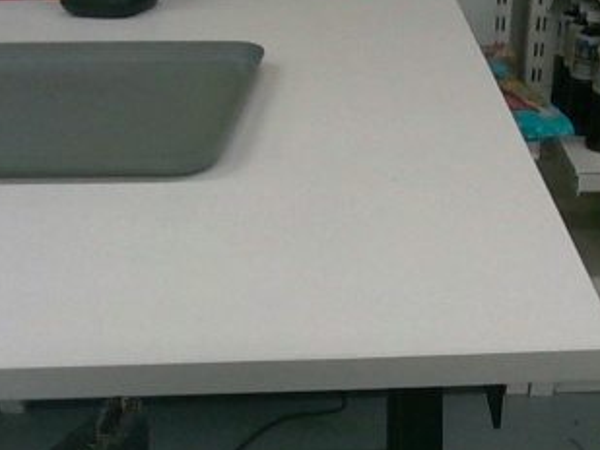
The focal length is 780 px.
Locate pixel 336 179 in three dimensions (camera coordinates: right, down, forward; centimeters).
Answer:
(2.5, -3.1, 52.0)

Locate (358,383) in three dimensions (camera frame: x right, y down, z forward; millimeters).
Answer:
(28, 74, 361)

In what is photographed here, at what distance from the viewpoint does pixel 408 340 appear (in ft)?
1.197

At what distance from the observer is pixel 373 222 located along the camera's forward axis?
0.467 m

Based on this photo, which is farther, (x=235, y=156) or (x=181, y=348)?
(x=235, y=156)

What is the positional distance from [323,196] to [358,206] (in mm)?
26

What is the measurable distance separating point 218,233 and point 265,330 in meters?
0.100

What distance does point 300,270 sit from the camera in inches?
16.79

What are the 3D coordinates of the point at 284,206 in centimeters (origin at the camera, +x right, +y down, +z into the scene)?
(-0.9, -1.2, 49.0)

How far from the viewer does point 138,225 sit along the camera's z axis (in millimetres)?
480

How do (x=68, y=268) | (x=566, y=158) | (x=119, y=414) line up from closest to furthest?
(x=119, y=414) < (x=68, y=268) < (x=566, y=158)

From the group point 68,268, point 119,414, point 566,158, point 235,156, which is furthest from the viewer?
point 566,158

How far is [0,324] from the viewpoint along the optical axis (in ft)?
1.317

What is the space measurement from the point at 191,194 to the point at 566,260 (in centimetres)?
23.8

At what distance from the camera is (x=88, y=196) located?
513 mm

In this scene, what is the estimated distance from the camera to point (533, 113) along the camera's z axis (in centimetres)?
115.2

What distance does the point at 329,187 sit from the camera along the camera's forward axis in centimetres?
51.1

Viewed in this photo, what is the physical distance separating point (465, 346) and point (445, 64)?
1.364ft

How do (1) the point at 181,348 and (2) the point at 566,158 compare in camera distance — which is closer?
(1) the point at 181,348

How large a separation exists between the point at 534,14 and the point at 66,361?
124.2 centimetres

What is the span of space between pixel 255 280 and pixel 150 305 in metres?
0.055

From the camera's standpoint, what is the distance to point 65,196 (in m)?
0.515

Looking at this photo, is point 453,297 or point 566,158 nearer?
point 453,297
